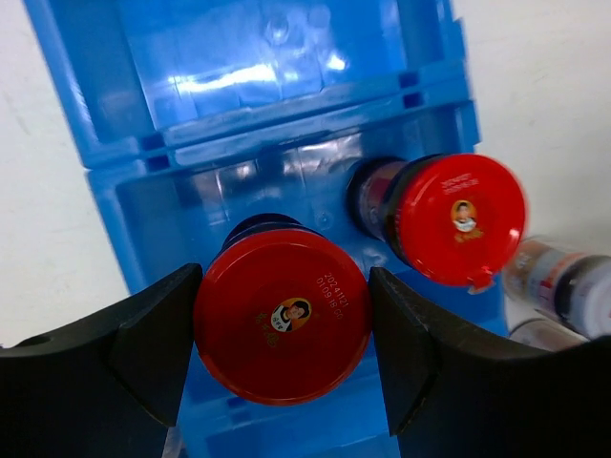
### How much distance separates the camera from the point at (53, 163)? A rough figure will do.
Approx. 29 cm

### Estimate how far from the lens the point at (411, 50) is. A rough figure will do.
Approx. 29 cm

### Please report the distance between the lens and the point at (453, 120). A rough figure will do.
Approx. 26 cm

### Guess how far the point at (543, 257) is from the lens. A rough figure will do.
Approx. 30 cm

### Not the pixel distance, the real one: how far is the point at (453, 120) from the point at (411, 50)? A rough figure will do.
Approx. 7 cm

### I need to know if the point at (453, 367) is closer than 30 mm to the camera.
No

